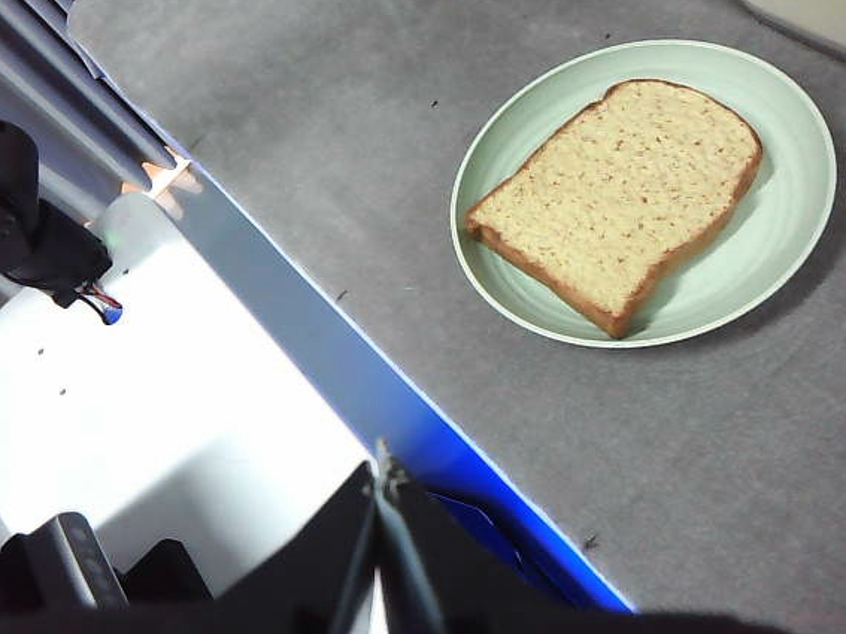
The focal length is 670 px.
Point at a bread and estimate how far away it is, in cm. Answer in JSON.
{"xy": [639, 181], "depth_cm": 37.2}
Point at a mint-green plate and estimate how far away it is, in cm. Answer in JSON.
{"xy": [778, 223], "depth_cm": 35.2}
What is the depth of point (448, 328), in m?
0.409
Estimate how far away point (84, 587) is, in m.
0.306
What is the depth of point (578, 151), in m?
0.397
